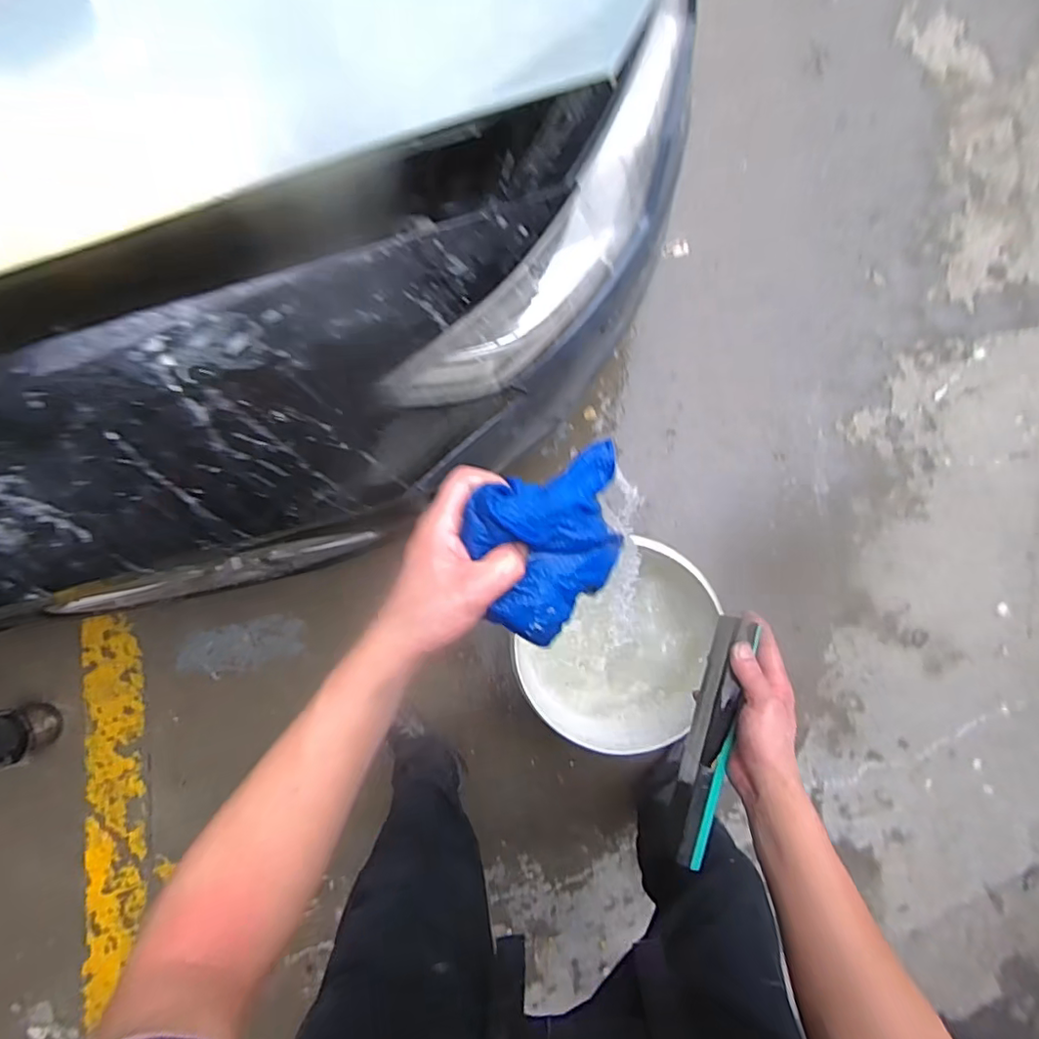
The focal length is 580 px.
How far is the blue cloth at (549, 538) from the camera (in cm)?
40.9
